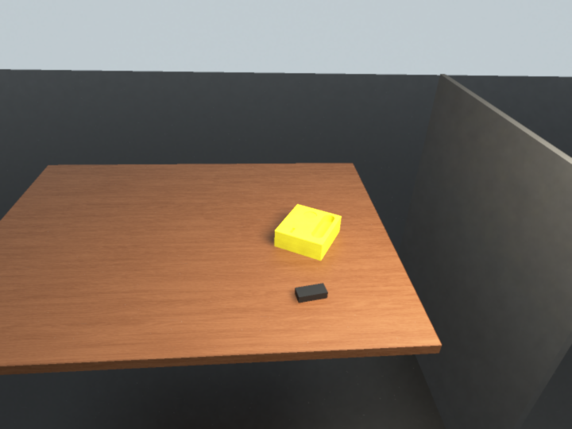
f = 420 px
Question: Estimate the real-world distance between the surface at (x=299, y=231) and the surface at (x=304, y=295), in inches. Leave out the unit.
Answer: 8.4

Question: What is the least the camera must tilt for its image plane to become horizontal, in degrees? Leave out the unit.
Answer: 57

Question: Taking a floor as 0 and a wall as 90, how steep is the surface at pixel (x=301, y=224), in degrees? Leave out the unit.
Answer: 0

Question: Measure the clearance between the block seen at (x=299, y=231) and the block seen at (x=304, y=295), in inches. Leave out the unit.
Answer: 4.2

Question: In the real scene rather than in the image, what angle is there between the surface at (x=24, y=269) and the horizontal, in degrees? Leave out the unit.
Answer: 0

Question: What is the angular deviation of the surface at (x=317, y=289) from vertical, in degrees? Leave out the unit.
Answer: 89

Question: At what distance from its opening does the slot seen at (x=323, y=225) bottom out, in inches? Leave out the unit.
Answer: 0.9

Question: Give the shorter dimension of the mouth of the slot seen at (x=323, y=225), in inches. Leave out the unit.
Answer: 1.3

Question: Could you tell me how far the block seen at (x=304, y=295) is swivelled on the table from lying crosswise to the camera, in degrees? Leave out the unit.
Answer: 15

